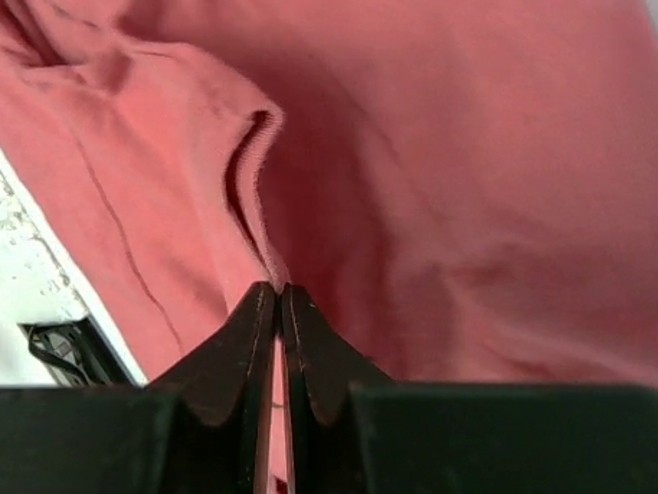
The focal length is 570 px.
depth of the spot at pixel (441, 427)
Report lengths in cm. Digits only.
3.3
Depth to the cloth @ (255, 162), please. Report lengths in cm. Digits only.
16.2
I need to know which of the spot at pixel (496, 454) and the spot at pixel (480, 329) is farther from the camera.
spot at pixel (480, 329)
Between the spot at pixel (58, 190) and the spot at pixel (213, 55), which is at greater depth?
spot at pixel (58, 190)
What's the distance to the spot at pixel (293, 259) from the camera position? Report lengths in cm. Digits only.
19.9
